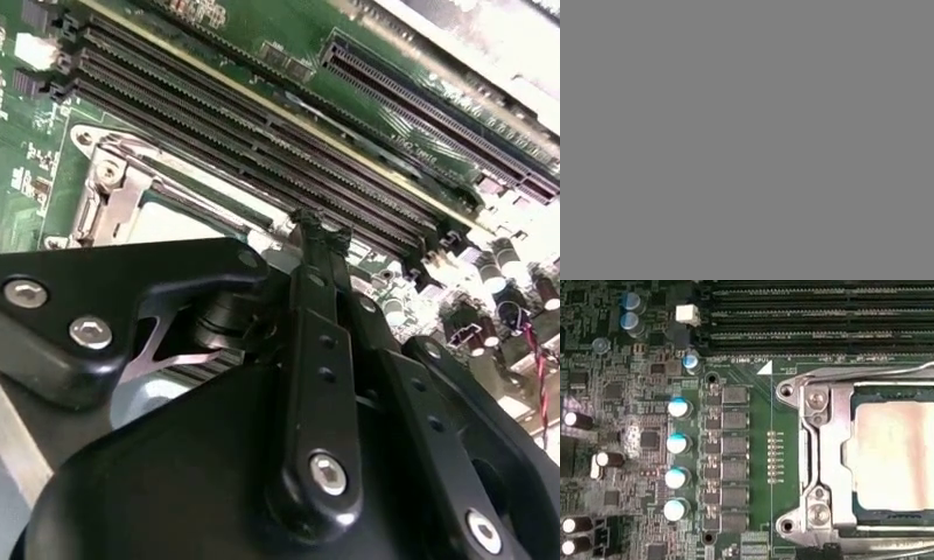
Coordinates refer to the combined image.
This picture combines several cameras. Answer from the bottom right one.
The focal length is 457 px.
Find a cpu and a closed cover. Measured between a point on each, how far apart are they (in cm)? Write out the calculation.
Cpu: pixel (905, 459), depth: about 18.1 cm
Closed cover: pixel (818, 455), depth: about 18.5 cm
Gap across the image: about 3.5 cm
Depth gap = 18.5 - 18.1 = 0.4 cm
Total distance = sqrt(gap across the image^2 + depth gap^2) = sqrt(3.5^2 + 0.4^2) = 3.5 cm
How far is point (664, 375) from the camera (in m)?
0.20
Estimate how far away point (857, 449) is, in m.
0.18
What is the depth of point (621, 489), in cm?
18.8
